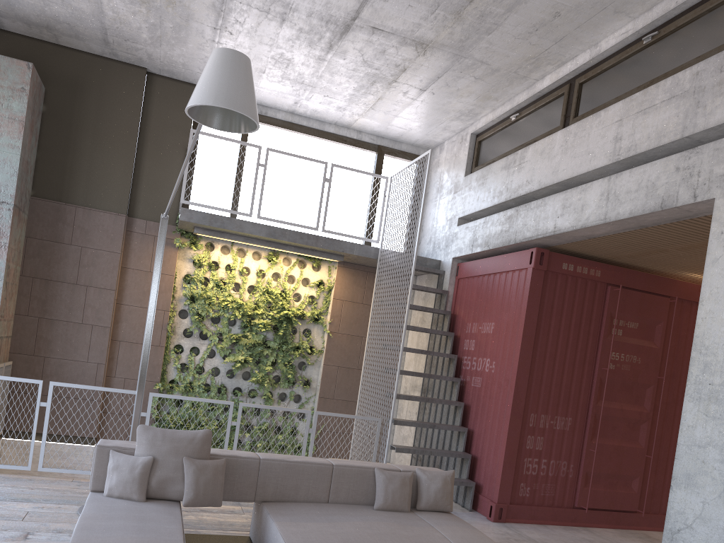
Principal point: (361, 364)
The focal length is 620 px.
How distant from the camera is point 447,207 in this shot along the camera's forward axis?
29.6ft

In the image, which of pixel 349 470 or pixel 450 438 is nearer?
pixel 349 470

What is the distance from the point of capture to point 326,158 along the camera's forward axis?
9401 mm

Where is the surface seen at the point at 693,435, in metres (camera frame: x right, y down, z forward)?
(2.38, 0.50, 4.44)

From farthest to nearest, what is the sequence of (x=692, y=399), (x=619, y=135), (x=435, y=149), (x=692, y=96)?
(x=435, y=149) > (x=619, y=135) > (x=692, y=96) > (x=692, y=399)

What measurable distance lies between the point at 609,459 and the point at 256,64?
21.2 feet

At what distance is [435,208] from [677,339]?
3.91 meters

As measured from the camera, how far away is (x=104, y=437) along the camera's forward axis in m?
8.52

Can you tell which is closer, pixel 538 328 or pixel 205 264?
pixel 538 328

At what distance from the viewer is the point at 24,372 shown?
26.4 ft

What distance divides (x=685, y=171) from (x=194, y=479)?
444 cm

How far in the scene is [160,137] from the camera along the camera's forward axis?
8.52 metres

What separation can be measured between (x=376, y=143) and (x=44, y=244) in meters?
4.97

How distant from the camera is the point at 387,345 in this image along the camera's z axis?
7806mm

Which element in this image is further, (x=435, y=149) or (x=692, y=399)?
(x=435, y=149)

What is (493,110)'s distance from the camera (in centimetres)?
807

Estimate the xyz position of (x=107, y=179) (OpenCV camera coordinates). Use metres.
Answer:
(-3.39, -2.47, 8.24)

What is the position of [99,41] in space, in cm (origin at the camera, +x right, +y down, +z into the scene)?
(-327, -402, 771)

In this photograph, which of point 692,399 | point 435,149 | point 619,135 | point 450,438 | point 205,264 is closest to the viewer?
point 692,399

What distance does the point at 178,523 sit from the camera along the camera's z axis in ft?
13.6

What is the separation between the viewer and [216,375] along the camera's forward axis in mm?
9210

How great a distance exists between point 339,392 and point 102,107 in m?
5.06

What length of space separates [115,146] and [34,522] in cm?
530
